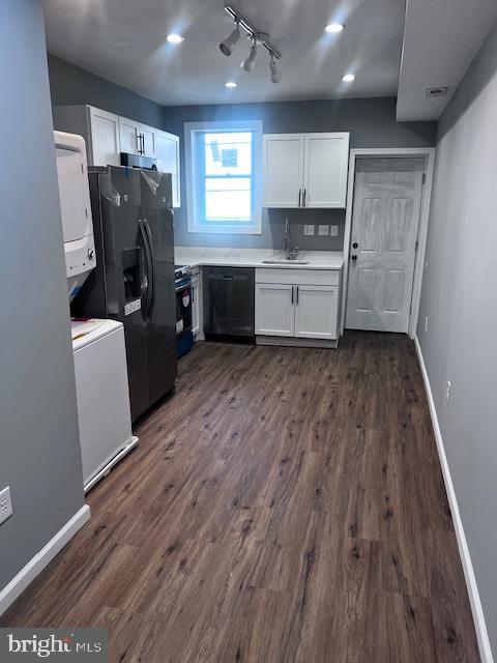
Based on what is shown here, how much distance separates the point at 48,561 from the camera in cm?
202

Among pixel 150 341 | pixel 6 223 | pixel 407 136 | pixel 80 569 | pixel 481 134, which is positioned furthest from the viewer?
pixel 407 136

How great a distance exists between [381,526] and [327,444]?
32.2 inches

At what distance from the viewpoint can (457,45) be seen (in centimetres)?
243

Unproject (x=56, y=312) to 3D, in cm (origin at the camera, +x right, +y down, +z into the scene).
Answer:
(-80, -8, 201)

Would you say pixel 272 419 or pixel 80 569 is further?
pixel 272 419

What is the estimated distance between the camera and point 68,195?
7.50ft

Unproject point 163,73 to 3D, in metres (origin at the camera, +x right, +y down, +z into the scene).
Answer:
(-0.72, -2.18, 4.05)

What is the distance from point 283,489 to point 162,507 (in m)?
0.64

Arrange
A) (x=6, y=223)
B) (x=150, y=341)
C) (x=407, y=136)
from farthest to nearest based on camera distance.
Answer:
(x=407, y=136), (x=150, y=341), (x=6, y=223)

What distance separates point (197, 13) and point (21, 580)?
3.01 meters

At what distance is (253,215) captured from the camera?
18.3 ft

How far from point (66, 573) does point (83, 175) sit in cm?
182

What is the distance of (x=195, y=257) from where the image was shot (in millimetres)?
5617

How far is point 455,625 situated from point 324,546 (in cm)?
59

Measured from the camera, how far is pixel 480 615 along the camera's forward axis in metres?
1.67

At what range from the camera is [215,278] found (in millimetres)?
5137

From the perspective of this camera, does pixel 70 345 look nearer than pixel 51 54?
Yes

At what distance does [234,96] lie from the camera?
16.3ft

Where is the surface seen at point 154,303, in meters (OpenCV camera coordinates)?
(-0.64, -0.20, 3.30)

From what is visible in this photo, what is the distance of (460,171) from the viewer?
10.1 feet

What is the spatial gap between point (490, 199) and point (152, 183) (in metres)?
2.05
